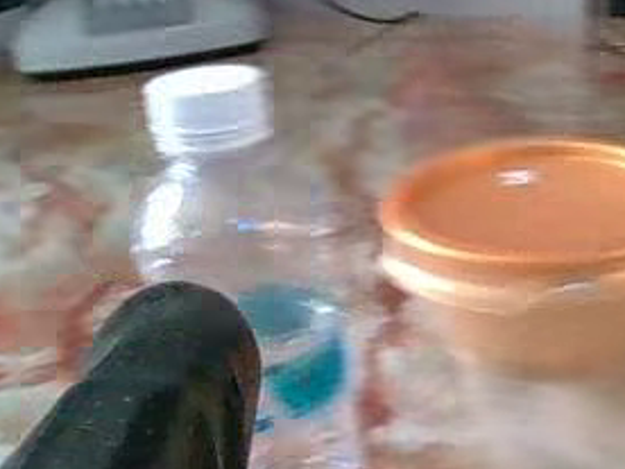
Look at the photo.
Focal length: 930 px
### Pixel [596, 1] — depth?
The camera is 103.7 cm from pixel [596, 1].

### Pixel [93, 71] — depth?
The camera is 89.9 cm from pixel [93, 71].

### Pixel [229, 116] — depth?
The camera is 23.6 cm from pixel [229, 116].

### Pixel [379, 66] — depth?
The camera is 80.4 cm from pixel [379, 66].

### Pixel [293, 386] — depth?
The camera is 24.9 cm from pixel [293, 386].

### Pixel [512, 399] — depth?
The camera is 32.0 cm from pixel [512, 399].

